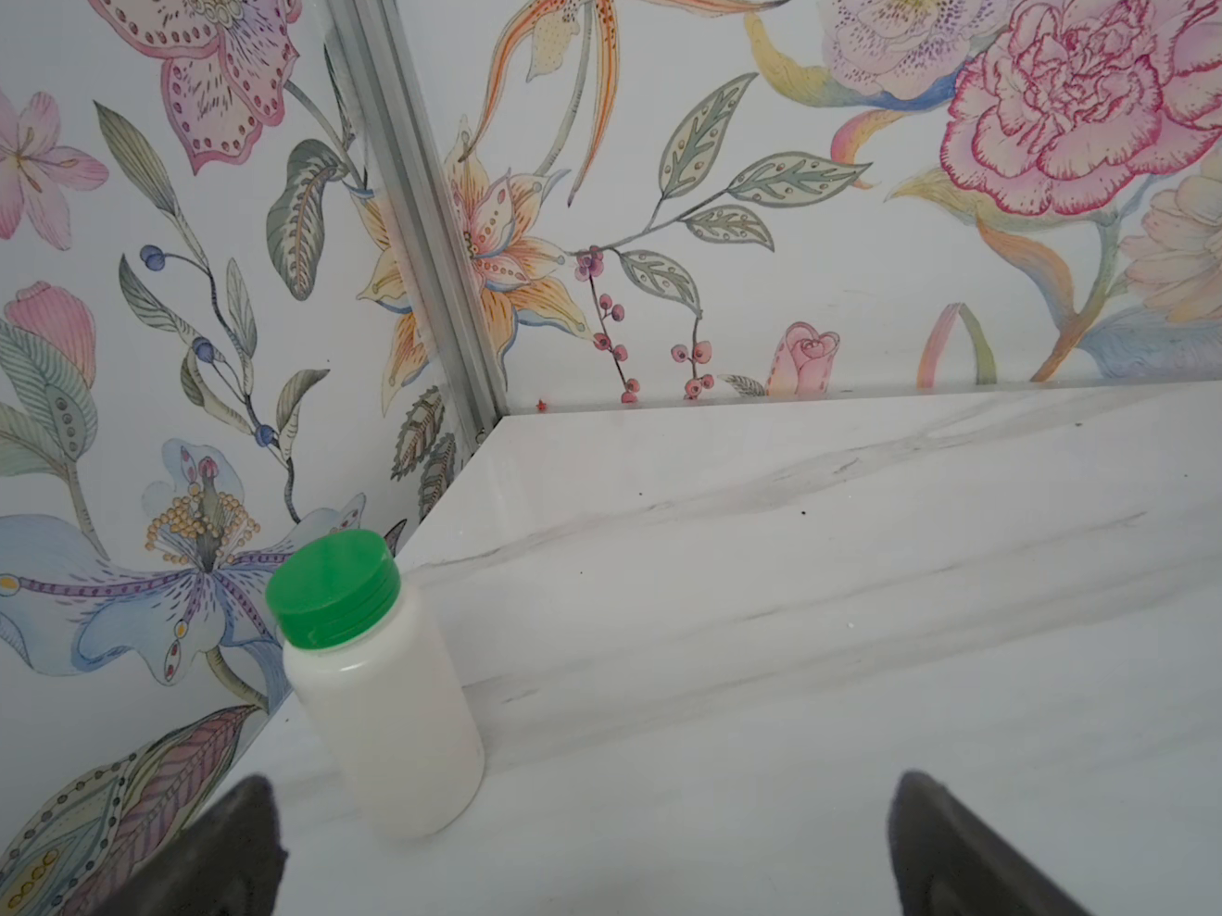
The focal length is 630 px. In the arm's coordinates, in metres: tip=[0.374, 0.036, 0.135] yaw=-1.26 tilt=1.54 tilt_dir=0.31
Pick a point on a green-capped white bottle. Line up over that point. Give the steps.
Green-capped white bottle: pixel (380, 696)
Going straight down, the gripper lands: below the picture
Error right in the picture ≈ -0.077 m
Error up in the picture ≈ 0.087 m
Picture right, in the arm's axes = (cos(yaw), sin(yaw)) = (cos(-1.26), sin(-1.26)) = (0.306, -0.952)
Picture up, in the arm's axes = (-sin(yaw), cos(yaw)) = (0.952, 0.306)
Move = error right * picture right + error up * picture up = -0.077 * (0.306, -0.952) + 0.087 * (0.952, 0.306) = (0.059, 0.100) m
Goal = tip + move = (0.374, 0.036) + (0.059, 0.100) = (0.433, 0.136) m
Length of the move = sqrt(0.059^2 + 0.100^2) = 0.116 m
Already lined up (within 0.02 m)? 0.116 >= 0.02, so no
